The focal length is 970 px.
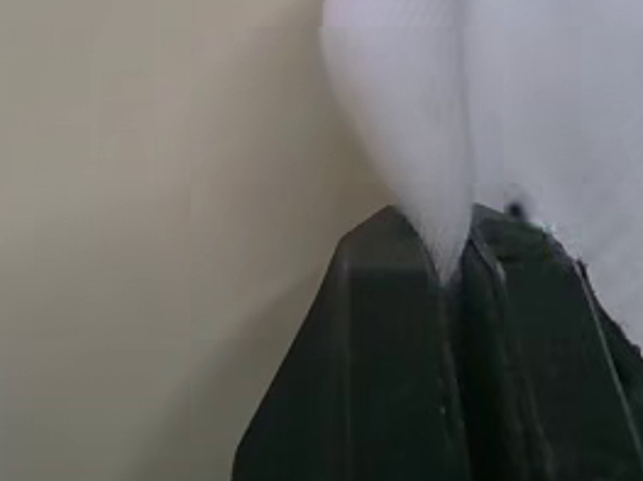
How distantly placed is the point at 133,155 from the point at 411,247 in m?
0.054

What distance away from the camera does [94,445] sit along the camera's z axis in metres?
0.109

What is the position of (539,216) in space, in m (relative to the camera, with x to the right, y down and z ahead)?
(0.023, -0.003, 0.101)

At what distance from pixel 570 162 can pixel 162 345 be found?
0.168ft

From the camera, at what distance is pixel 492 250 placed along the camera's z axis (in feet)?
0.261

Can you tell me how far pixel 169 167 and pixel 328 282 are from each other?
50 mm

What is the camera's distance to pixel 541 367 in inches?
2.67

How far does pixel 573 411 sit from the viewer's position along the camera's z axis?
0.065m

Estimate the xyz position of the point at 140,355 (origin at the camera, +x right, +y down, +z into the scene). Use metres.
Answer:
(-0.021, 0.013, 0.114)

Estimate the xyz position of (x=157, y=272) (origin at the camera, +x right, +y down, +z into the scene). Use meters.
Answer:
(-0.020, 0.004, 0.118)

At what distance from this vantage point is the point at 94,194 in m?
0.122

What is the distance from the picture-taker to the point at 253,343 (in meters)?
0.114

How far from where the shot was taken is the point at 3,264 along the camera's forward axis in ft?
0.383

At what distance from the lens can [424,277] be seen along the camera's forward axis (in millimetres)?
77

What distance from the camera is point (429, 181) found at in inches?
3.68

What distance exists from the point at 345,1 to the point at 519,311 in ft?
0.155
